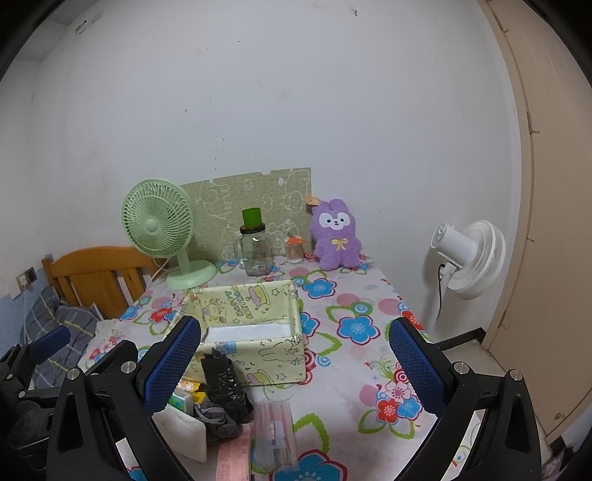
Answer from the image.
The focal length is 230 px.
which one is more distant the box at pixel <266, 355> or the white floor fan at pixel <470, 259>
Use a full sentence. Ranking the box at pixel <266, 355> and the white floor fan at pixel <470, 259> by depth, the farther comes out as the white floor fan.
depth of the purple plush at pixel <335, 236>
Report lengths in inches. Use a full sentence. The purple plush at pixel <335, 236> appears at a camera distance of 24.9 inches.
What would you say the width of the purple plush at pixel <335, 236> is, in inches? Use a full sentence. Measured across, the purple plush at pixel <335, 236> comes to 4.9 inches.
